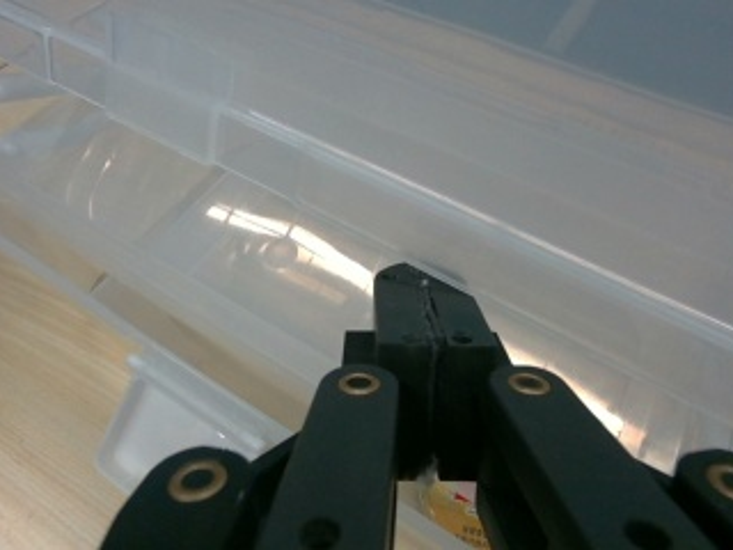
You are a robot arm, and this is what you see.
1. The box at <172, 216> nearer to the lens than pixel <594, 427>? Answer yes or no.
No
